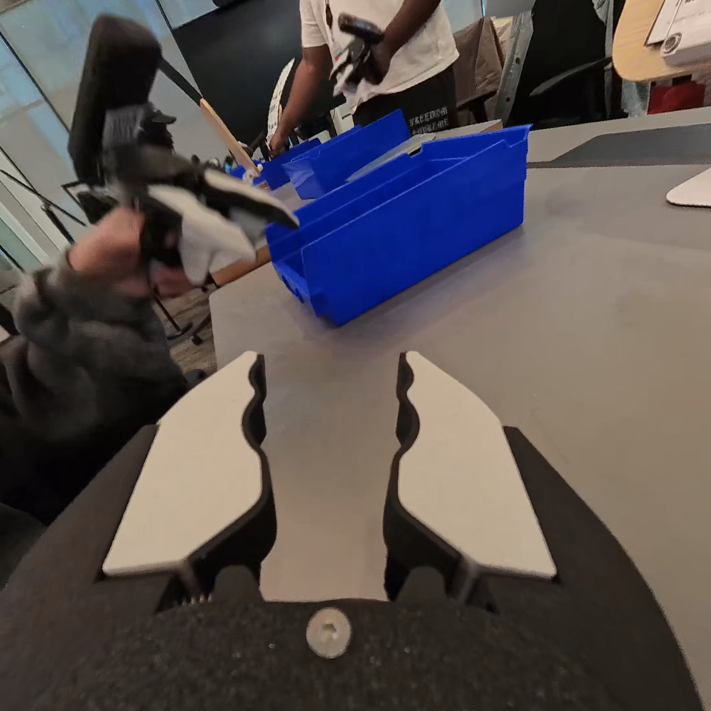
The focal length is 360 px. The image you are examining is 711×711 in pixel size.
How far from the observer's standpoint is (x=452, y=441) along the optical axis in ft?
0.286

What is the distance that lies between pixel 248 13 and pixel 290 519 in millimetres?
4209

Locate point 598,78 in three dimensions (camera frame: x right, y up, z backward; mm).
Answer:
(773, 881, -1290)

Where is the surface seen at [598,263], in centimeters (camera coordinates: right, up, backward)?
(21.8, 8.1, -35.0)

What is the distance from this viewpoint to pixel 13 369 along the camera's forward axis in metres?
0.319

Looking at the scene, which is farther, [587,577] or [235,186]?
[235,186]

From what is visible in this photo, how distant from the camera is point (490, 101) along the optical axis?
1.781 meters

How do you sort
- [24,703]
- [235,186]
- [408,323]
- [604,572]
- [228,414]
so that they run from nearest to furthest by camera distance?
[24,703] < [604,572] < [228,414] < [235,186] < [408,323]

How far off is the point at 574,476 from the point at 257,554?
0.618 ft

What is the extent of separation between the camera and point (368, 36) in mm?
966

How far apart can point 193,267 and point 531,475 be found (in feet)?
0.960

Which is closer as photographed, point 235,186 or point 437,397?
point 437,397

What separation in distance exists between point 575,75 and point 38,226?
502.8 centimetres

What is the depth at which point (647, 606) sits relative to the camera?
56 mm

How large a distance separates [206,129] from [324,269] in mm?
4749

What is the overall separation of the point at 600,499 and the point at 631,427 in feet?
0.170

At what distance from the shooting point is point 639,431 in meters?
0.206

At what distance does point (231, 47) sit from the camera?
3.209 m

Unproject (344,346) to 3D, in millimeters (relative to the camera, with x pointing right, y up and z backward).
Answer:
(-13, 8, -391)

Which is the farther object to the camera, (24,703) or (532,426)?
(532,426)

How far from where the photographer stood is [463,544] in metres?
0.063

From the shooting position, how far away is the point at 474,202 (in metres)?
0.427

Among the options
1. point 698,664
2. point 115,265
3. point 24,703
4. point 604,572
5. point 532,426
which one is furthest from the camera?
point 115,265
